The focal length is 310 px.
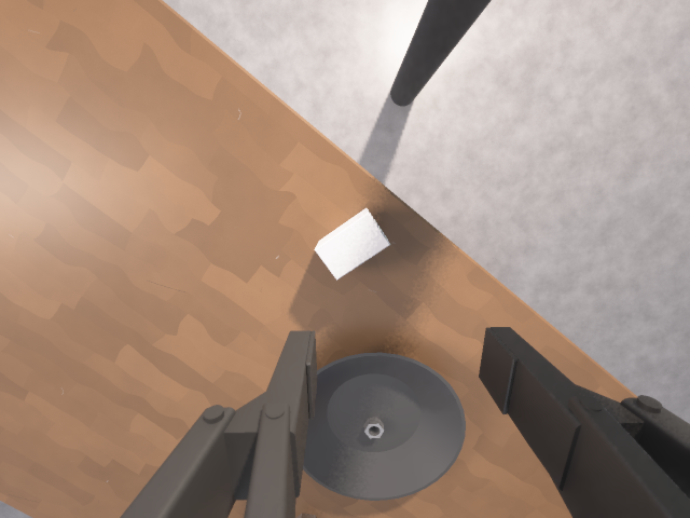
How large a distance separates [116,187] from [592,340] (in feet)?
5.43

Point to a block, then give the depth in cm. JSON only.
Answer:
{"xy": [352, 244], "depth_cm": 21.9}

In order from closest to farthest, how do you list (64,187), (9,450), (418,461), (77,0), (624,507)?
(624,507) → (77,0) → (64,187) → (418,461) → (9,450)

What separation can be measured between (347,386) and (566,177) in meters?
1.24

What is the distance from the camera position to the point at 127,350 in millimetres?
286

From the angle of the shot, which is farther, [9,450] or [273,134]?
[9,450]

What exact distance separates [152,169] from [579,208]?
138.3cm

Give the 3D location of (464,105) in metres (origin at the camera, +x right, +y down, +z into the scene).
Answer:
(0.416, -0.537, 1.077)

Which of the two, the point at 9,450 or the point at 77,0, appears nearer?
the point at 77,0

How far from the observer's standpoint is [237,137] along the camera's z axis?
0.24 m

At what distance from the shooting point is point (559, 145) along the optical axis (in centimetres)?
110.2

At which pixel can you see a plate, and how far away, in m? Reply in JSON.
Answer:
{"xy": [404, 416], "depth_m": 0.292}

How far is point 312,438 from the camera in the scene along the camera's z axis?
0.949 feet

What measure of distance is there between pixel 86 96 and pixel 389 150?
39.24 inches

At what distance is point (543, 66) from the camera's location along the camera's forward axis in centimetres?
104.0

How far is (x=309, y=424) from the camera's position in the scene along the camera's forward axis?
286 mm

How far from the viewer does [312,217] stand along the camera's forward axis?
0.25m

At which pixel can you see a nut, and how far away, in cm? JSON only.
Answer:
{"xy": [373, 432], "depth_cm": 29.2}

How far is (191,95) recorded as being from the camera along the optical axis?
22.9 centimetres

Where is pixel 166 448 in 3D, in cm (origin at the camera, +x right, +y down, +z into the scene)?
(-18.2, 19.3, 31.4)
